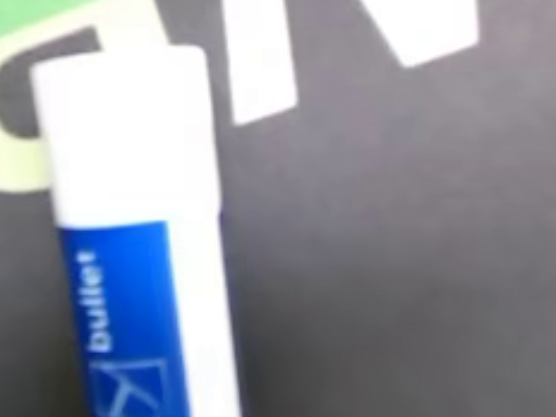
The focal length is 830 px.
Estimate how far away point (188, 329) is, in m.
0.086
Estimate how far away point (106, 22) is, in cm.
10.0
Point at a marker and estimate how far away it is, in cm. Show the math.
Pixel: (125, 116)
Edge pixels: (91, 415), (238, 398)
Apparent size = sqrt((238 - 91)^2 + (415 - 398)^2) = 148 px
Actual size ≈ 1.6 cm
Depth = focal length * actual size / apparent size = 830 * 1.6 / 148 = 9.0 cm
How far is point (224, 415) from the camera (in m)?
0.089
